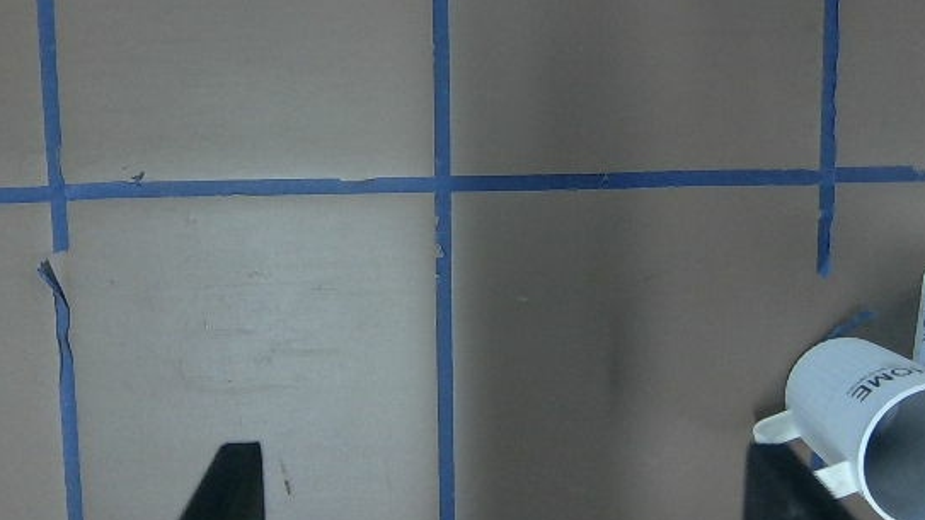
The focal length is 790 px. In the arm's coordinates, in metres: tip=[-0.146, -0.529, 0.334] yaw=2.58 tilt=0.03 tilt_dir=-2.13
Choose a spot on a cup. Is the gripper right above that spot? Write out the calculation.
Cup: pixel (878, 398)
Going straight down, the gripper lands at: (457, 229)
Gap right in the image ≈ 0.225 m
Gap up in the image ≈ -0.081 m
Image right, in the arm's axes = (cos(yaw), sin(yaw)) = (cos(2.58), sin(2.58)) = (-0.846, 0.533)
Image up, in the arm's axes = (-sin(yaw), cos(yaw)) = (-0.533, -0.846)
Move = gap right × image right + gap up × image up = 0.225 × (-0.846, 0.533) + (-0.081) × (-0.533, -0.846) = (-0.147, 0.188) m
Target = tip + move = (-0.146, -0.529) + (-0.147, 0.188) = (-0.293, -0.341) m
Length of the move = √((-0.147)² + 0.188²) = 0.239 m
Lined up (within 0.02 m)? 0.239 ≥ 0.02, so no
